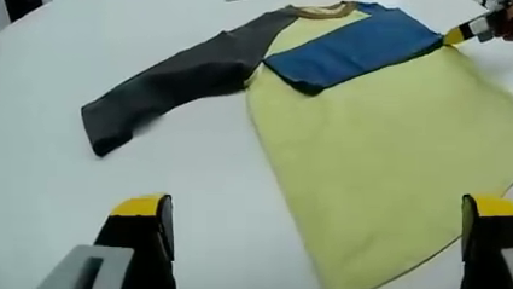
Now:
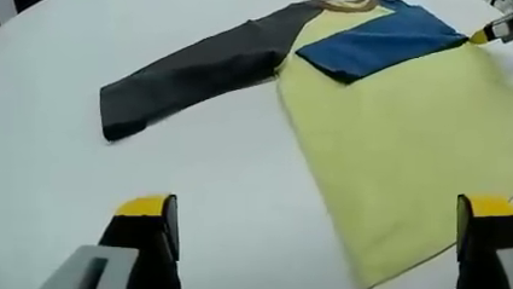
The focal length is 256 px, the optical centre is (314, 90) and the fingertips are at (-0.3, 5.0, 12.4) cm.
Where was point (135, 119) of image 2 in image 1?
[118, 133]
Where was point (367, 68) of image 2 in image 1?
[335, 77]
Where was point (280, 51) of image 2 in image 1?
[249, 63]
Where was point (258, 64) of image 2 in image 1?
[226, 75]
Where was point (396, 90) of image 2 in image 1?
[368, 97]
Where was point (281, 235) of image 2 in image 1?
[253, 248]
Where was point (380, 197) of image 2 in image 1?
[352, 207]
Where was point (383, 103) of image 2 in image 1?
[353, 111]
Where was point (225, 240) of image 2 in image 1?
[206, 248]
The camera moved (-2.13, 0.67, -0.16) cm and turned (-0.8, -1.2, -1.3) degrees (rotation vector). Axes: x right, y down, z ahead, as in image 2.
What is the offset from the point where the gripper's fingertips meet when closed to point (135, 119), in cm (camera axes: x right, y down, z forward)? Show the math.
In image 1: (118, 133)
Lens distortion: too large to triangulate
Depth by eye ≈ 21.9 cm
Right of the camera ≈ -18.8 cm
Down from the camera ≈ 3.1 cm
From the fingertips = (right, down, depth) − fingertips = (-18.8, 3.1, 21.9) − (-0.3, 5.0, 12.4) = (-18.5, -1.9, 9.5) cm
Between the fingers? no
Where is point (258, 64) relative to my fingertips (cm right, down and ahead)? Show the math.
In image 1: (226, 75)
Lens distortion: too large to triangulate
Depth by eye ≈ 29.3 cm
Right of the camera = (x − centre x) × depth / focal length = (258 − 314) × 29.3 / 256 = -6.4 cm
Down from the camera = (y − centre y) × depth / focal length = (64 − 90) × 29.3 / 256 = -3.0 cm
From the fingertips = (right, down, depth) − fingertips = (-6.4, -3.0, 29.3) − (-0.3, 5.0, 12.4) = (-6.1, -8.0, 16.9) cm
Between the fingers? no
